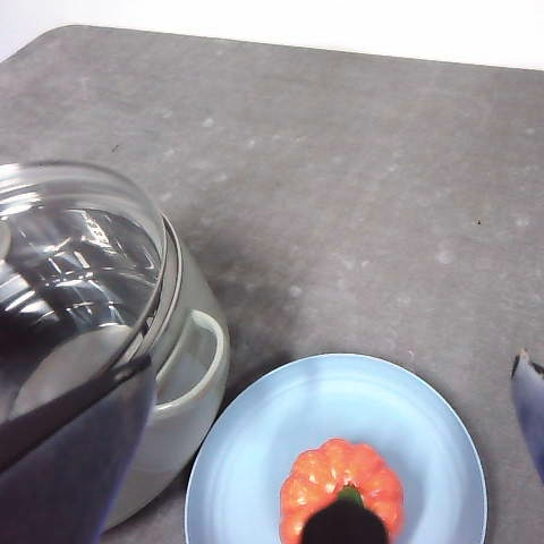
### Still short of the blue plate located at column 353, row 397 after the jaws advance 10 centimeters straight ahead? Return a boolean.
True

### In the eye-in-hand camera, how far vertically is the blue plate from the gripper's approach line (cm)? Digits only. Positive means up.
-16.5

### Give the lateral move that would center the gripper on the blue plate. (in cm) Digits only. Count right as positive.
1.4

